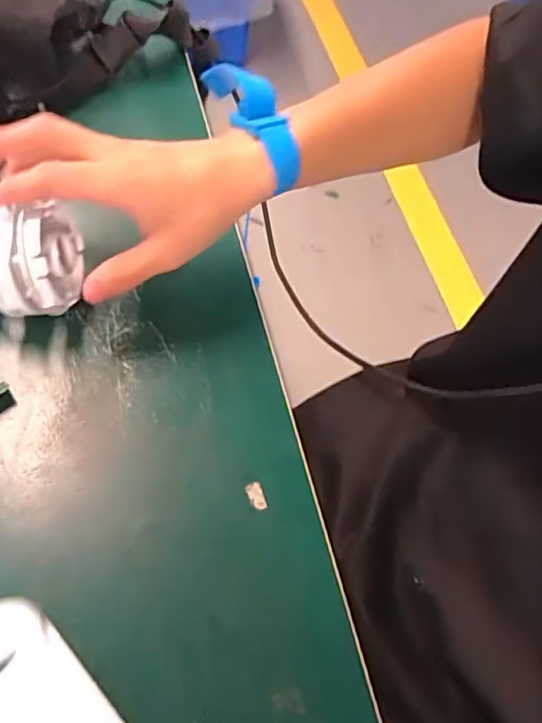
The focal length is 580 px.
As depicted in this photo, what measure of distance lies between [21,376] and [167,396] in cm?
9.1

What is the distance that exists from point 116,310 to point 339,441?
0.171 meters

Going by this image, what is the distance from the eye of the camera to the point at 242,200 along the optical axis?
1.074 ft

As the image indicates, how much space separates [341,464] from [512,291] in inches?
5.61

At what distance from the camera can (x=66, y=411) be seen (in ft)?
1.085

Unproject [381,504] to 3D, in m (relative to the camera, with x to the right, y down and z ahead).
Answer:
(0.062, 0.089, 0.367)

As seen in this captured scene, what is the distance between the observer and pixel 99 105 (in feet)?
1.556

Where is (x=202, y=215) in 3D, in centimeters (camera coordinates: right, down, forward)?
(-4.3, -8.0, 31.9)

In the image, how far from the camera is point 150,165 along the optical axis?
1.007 feet

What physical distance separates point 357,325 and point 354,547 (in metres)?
1.035

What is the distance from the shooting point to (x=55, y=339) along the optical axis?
353 mm

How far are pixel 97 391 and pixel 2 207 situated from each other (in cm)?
12.1

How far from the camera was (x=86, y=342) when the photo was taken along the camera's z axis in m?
0.356

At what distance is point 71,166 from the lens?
298 mm

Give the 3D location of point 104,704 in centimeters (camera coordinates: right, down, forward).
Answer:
(-6.7, 13.3, 21.3)

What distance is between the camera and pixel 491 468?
36.9 centimetres

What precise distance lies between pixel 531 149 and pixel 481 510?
199 mm

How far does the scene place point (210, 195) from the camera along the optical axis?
1.041 ft

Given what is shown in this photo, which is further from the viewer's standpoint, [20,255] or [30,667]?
[20,255]
